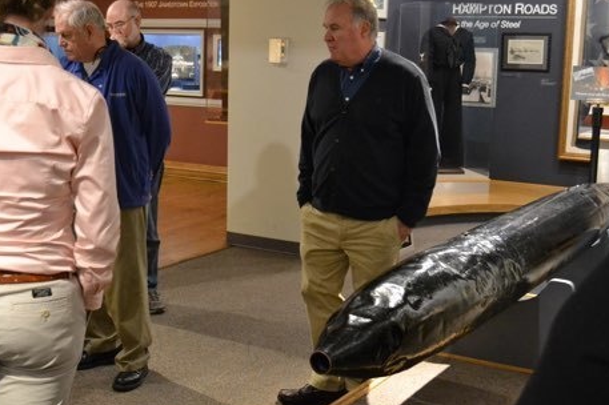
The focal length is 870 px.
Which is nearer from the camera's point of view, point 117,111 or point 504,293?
point 504,293

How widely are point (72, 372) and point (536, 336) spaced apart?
4.98 ft

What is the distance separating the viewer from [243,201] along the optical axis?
20.6 ft

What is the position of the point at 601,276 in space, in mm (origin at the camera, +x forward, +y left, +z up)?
(910, -304, -76)

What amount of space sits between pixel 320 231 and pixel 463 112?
5073 millimetres

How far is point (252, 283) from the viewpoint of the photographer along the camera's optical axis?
17.7 feet

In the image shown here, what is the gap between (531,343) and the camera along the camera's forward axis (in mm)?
2828

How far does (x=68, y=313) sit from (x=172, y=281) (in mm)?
3488

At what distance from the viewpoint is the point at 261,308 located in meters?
4.89

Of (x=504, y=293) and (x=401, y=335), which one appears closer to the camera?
(x=401, y=335)

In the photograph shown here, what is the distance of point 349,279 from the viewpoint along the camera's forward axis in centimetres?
564

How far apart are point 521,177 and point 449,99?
1263 millimetres

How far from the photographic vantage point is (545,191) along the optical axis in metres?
8.22

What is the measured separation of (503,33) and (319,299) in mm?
5697

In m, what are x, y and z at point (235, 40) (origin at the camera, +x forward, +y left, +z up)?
(6.15, 0.49, 1.15)

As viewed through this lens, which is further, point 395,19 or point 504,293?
point 395,19

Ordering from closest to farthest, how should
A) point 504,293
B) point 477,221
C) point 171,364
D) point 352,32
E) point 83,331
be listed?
point 83,331 → point 504,293 → point 352,32 → point 171,364 → point 477,221

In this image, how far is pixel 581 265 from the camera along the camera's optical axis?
3432mm

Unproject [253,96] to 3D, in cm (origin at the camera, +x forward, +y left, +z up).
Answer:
(613, 36, 75)

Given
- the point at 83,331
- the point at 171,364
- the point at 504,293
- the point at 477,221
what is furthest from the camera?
the point at 477,221

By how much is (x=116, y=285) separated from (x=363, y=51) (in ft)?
4.55

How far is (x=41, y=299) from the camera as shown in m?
1.86

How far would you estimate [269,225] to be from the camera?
6185 mm
